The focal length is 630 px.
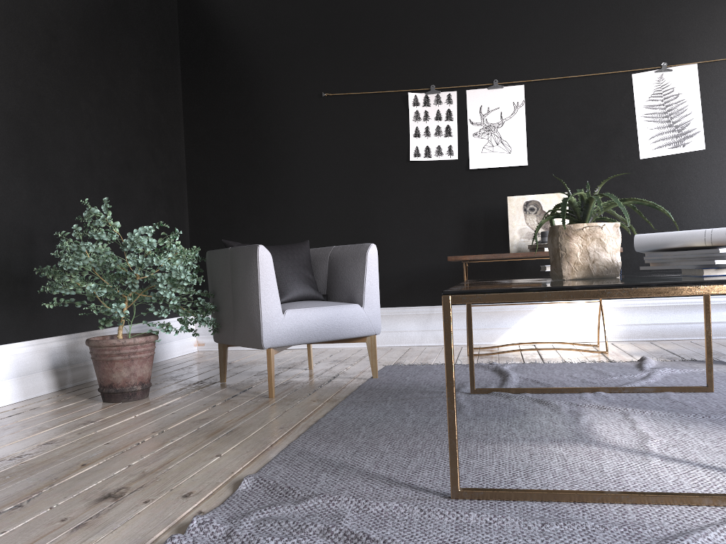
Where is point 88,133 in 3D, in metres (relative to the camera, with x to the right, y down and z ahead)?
(-1.87, -1.03, 4.27)

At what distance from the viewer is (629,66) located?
15.9 ft

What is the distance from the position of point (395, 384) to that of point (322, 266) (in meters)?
0.94

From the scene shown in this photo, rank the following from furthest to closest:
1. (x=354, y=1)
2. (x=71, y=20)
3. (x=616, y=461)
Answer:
(x=354, y=1) → (x=71, y=20) → (x=616, y=461)

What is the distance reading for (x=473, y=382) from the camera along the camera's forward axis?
3073 millimetres

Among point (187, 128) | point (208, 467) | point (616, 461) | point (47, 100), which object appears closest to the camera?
point (616, 461)

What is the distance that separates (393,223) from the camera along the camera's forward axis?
5.25 metres

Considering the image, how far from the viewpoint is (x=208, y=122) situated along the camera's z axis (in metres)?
5.57

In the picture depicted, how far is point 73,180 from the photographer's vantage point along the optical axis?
4.10 metres

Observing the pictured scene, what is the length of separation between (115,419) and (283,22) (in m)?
3.84

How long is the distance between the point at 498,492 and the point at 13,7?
3.78 m

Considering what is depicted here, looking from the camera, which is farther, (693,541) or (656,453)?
(656,453)

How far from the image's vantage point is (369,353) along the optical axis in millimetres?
3678

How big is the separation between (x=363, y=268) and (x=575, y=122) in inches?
95.0

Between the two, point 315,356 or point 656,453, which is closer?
point 656,453

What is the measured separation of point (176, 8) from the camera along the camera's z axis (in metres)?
5.59

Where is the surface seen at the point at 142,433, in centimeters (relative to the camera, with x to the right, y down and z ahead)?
(-92, 62, 262)

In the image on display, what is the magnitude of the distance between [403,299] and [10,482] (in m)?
3.58

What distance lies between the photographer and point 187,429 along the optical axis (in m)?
2.66

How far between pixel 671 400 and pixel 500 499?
4.76 feet

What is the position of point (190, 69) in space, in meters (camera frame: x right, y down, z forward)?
(-1.54, -1.91, 5.59)

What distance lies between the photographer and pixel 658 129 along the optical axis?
190 inches

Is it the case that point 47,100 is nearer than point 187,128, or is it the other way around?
point 47,100
